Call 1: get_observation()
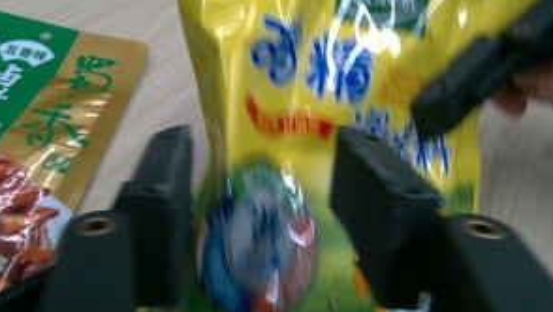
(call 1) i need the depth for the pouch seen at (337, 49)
14.3 cm.
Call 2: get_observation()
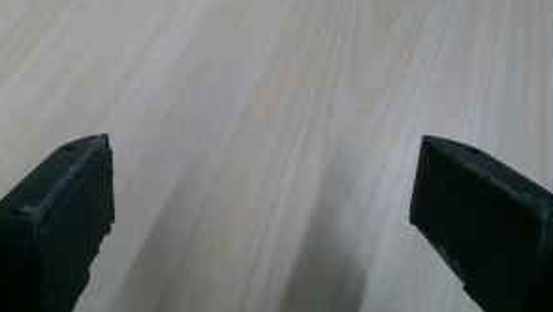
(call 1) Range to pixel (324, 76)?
14.0 cm.
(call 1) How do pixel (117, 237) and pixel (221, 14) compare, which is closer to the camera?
Pixel (117, 237).
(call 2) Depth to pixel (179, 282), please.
11.6 cm.
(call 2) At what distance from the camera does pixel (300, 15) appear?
16.4 cm.
